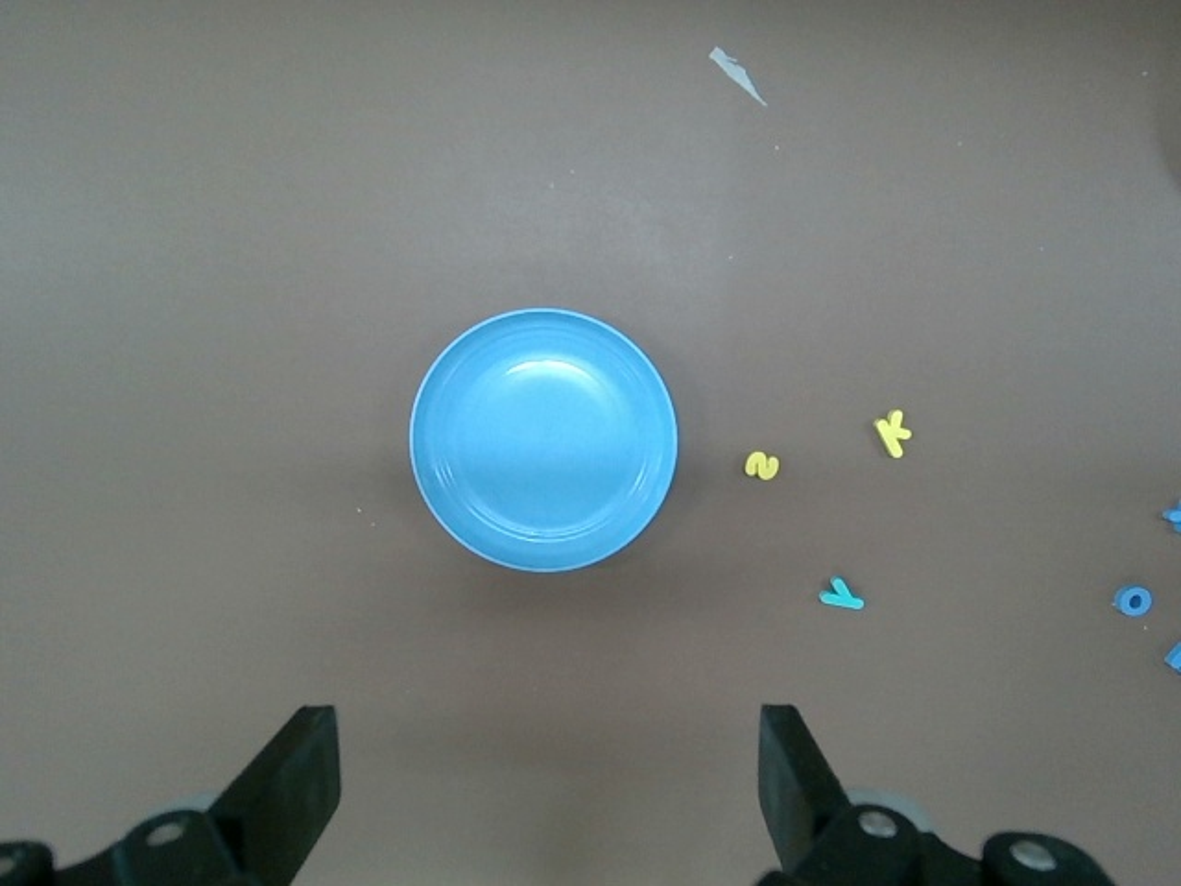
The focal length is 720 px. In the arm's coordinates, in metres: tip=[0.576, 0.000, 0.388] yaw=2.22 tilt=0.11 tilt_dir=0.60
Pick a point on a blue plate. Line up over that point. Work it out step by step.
Blue plate: at (543, 419)
Where the gripper would land: (585, 433)
Offset right in the image ≈ -0.032 m
Offset up in the image ≈ 0.011 m
Image right, in the arm's axes = (cos(yaw), sin(yaw)) = (cos(2.22), sin(2.22)) = (-0.605, 0.797)
Image up, in the arm's axes = (-sin(yaw), cos(yaw)) = (-0.797, -0.605)
Move = offset right * image right + offset up * image up = -0.032 * (-0.605, 0.797) + 0.011 * (-0.797, -0.605) = (0.011, -0.032) m
New position = tip + move = (0.576, 0.000) + (0.011, -0.032) = (0.587, -0.032) m
Distance to move = sqrt(0.011^2 + (-0.032)^2) = 0.034 m
Lined up already (within 0.02 m)? 0.034 >= 0.02, so no
